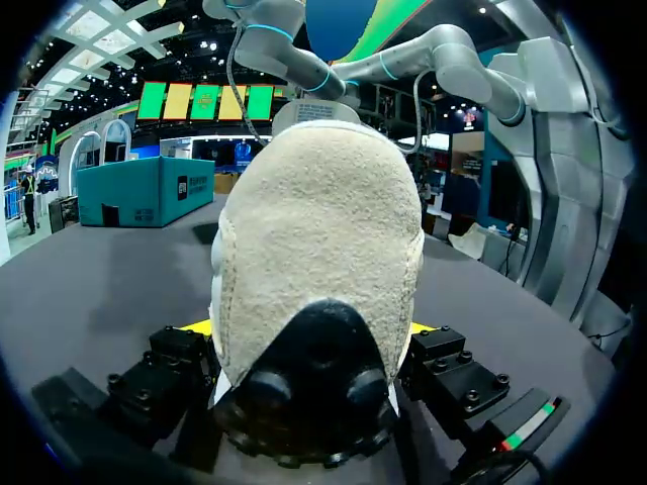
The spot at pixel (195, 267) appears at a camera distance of 0.2 m.
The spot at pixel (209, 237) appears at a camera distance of 0.3 m.
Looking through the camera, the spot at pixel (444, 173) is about 4.1 m away.
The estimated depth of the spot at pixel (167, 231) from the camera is 0.3 m.
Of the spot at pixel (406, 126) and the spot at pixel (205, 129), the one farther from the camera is the spot at pixel (205, 129).
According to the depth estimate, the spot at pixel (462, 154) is 3.4 m from the camera.
